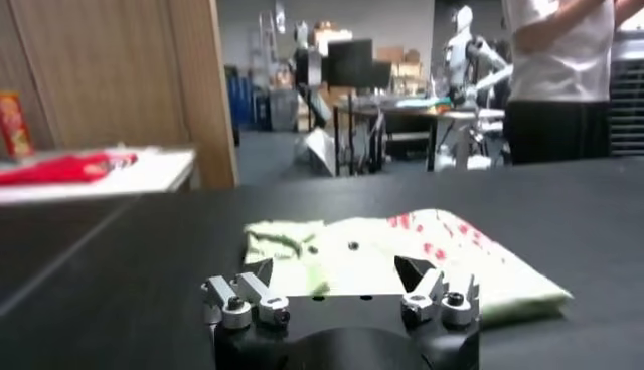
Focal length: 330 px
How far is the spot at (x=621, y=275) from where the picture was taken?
37 centimeters or so.
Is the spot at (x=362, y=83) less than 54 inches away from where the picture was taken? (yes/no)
no
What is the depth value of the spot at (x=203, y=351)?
28 centimeters or so.
